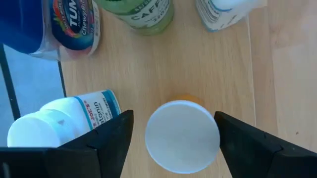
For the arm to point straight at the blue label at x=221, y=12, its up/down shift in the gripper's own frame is 68 millimeters up.
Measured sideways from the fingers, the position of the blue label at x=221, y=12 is 30 millimeters to the right.
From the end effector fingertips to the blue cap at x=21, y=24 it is 113 millimeters.
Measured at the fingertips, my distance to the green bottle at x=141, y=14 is 73 millimeters.
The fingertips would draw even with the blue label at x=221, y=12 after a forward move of 20 millimeters.
